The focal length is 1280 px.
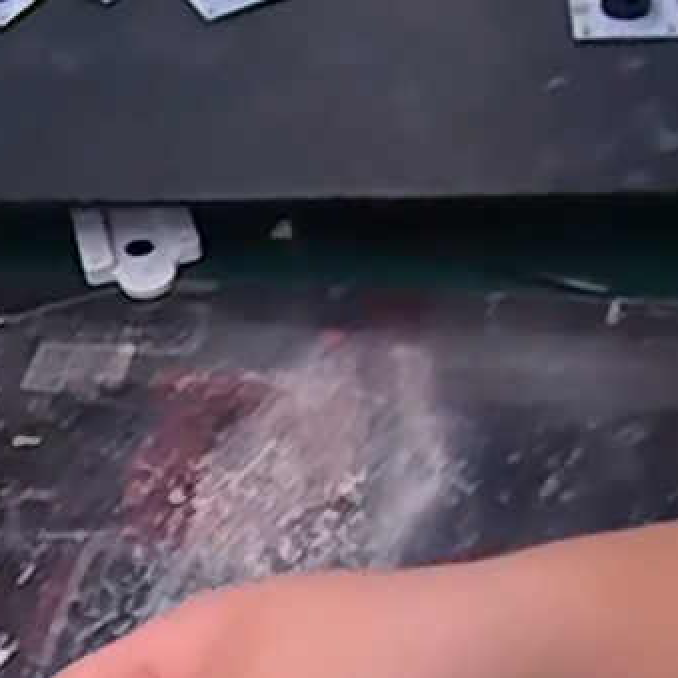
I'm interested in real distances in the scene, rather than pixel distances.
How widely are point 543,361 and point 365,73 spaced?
14.7 centimetres

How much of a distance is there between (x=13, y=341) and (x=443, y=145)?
173mm

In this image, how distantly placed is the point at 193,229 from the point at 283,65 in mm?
81

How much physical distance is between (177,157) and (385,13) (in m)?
0.123

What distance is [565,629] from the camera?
0.272m

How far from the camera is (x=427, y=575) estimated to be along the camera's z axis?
0.277 m

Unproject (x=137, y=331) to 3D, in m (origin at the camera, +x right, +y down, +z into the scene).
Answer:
(-0.073, -0.003, 0.463)

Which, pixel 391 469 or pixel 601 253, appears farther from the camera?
pixel 601 253

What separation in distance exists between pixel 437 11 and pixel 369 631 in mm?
340

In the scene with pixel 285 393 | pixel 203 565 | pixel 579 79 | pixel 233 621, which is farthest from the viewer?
pixel 579 79

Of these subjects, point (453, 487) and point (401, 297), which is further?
point (401, 297)

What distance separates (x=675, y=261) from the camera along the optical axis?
0.449 metres

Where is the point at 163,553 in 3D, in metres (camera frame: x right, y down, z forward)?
(-0.053, 0.065, 0.392)

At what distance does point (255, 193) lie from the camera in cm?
46.2

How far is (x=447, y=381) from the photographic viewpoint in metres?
0.432

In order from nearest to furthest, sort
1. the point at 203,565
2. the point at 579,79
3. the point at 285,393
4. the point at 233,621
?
the point at 233,621
the point at 203,565
the point at 285,393
the point at 579,79

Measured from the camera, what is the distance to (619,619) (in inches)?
11.03

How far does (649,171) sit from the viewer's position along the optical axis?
0.447 m

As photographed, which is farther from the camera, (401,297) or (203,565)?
(401,297)

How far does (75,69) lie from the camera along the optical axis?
53.0cm

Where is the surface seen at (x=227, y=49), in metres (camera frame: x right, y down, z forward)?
(-0.046, -0.119, 0.525)

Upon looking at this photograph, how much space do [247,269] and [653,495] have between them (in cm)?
17.5

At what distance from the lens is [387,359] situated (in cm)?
44.2
